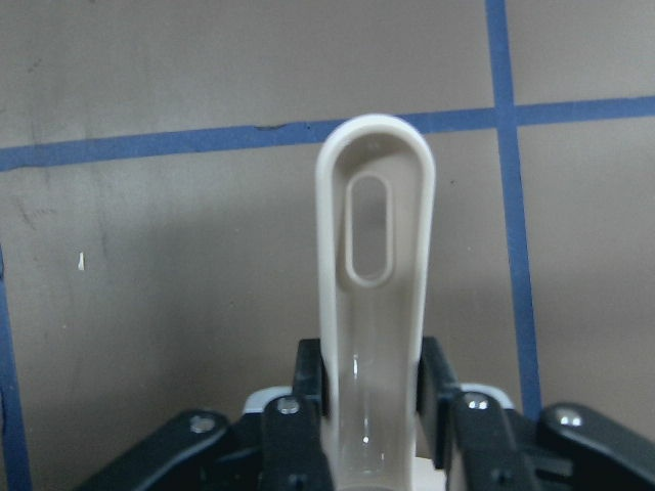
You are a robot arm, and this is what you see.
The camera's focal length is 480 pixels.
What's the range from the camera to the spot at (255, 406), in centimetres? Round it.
It's about 11 cm away.

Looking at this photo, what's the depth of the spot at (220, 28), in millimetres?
It's roughly 214 mm from the lens.

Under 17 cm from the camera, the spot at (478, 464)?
yes

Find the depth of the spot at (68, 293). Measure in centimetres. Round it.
Around 21 cm.

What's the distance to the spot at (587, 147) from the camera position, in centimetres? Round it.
About 23 cm.

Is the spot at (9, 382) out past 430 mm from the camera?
no

